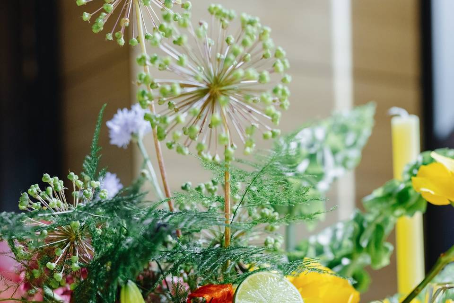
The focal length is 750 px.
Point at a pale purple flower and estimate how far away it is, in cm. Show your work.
Position in the image: (127, 125)
Edges: (110, 139), (147, 109)
Size in pixels = √((147 − 110)² + (139 − 109)²) = 48 px
Actual size ≈ 4.0 cm
Distance from the camera = focal length × actual size / size in pixels = 750 × 4.0 / 48 = 62.5 cm
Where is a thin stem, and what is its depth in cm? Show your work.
Position in the image: (227, 202)
Edges: (226, 146), (227, 246)
Size in pixels = √((227 − 226)² + (246 − 146)²) = 100 px
Actual size ≈ 6.7 cm
Distance from the camera = focal length × actual size / size in pixels = 750 × 6.7 / 100 = 50.2 cm
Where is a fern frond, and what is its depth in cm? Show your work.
Position in the image: (94, 152)
Edges: (91, 178), (105, 103)
Size in pixels = √((105 − 91)² + (178 − 103)²) = 76 px
Actual size ≈ 5.2 cm
Distance from the camera = focal length × actual size / size in pixels = 750 × 5.2 / 76 = 51.3 cm
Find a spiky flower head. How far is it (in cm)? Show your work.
Position in the image: (215, 83)
Edges: (145, 117), (283, 50)
Size in pixels = √((283 − 145)² + (117 − 50)²) = 153 px
Actual size ≈ 9.9 cm
Distance from the camera = focal length × actual size / size in pixels = 750 × 9.9 / 153 = 48.5 cm
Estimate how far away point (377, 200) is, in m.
0.658
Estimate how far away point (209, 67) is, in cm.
47.8
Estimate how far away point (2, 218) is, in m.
0.447
